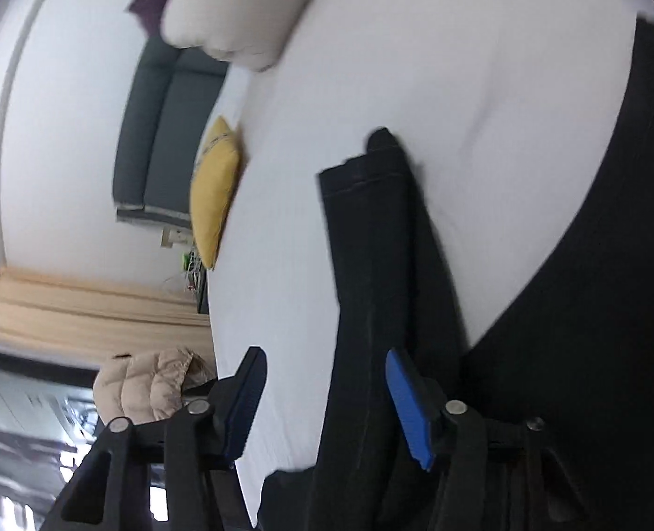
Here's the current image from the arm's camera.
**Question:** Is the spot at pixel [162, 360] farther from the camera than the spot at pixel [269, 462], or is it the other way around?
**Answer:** The spot at pixel [162, 360].

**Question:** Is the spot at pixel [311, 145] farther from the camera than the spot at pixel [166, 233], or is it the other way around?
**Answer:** The spot at pixel [166, 233].

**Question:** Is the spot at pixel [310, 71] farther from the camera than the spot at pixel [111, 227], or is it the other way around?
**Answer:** The spot at pixel [111, 227].

